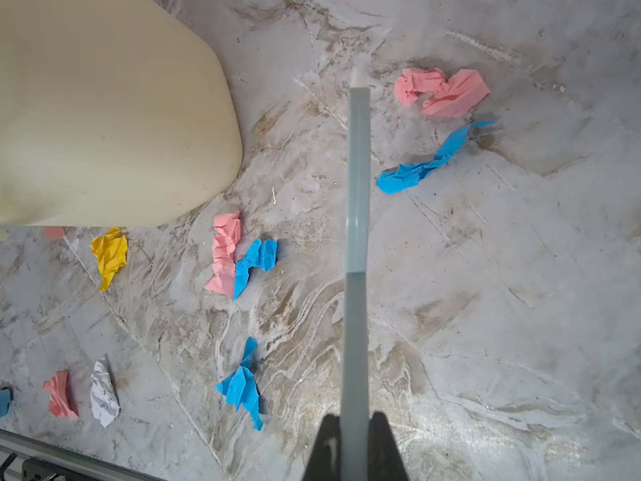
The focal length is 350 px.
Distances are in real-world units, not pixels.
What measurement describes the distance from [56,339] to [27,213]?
1.160 ft

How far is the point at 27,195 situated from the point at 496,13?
0.39m

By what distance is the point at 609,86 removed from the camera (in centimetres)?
23.2

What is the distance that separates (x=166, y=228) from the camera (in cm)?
45.9

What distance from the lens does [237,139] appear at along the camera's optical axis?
39.0 cm

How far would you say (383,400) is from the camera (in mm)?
311

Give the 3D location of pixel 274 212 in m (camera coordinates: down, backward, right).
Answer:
(-0.028, -0.378, -0.047)

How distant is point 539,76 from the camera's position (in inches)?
10.06

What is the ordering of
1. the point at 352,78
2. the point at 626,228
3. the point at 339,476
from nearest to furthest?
the point at 339,476 → the point at 626,228 → the point at 352,78

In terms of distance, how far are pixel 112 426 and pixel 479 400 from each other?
47.7 centimetres

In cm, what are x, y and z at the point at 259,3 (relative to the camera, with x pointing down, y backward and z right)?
(-25.1, -39.7, -6.6)

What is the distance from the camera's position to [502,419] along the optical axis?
0.861 feet

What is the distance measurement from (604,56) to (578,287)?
0.16 m

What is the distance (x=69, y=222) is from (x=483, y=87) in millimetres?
387

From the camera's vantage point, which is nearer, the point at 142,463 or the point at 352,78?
the point at 352,78

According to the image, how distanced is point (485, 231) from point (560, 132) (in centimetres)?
8.9

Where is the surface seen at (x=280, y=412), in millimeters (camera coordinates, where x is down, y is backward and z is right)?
(165, -367, -39)

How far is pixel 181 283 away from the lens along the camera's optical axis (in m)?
0.44

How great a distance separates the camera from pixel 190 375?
1.415 feet

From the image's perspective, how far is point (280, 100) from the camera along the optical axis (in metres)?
0.38

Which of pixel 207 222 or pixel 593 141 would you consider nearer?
pixel 593 141

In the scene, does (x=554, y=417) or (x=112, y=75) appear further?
(x=112, y=75)

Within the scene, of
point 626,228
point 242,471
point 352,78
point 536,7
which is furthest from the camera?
point 242,471
